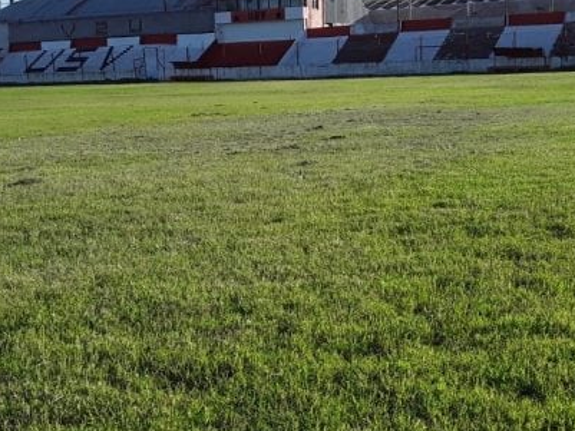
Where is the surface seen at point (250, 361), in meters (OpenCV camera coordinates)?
(-0.19, 0.76, 4.42)

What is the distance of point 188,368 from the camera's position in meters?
4.39

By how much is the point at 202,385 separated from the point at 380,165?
8.36m

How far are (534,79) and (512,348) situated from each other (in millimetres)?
44217

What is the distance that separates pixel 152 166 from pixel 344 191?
4.34m

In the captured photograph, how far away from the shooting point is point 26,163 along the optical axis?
47.3 feet

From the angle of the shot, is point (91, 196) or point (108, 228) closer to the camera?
point (108, 228)

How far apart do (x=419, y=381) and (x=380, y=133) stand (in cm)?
1351

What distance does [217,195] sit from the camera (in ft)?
33.1

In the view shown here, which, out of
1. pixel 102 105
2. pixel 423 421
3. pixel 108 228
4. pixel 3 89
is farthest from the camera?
pixel 3 89

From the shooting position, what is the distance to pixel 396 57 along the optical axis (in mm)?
74399

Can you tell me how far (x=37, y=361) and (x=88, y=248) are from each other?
291 cm

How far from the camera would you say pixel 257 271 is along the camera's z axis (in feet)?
20.7

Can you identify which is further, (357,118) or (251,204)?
(357,118)

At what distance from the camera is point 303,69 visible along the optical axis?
75.3m

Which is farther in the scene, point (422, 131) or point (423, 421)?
point (422, 131)

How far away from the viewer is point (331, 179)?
10.9 meters

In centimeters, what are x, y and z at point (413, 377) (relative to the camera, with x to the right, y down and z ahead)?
(61, 79, 409)

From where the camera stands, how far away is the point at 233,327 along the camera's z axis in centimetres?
501

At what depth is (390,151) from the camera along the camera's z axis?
14062 mm

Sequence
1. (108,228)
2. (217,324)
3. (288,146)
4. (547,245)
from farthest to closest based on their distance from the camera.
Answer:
(288,146)
(108,228)
(547,245)
(217,324)

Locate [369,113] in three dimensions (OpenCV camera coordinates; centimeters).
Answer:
(226, -281, 2367)

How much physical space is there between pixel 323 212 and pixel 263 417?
5.01 metres
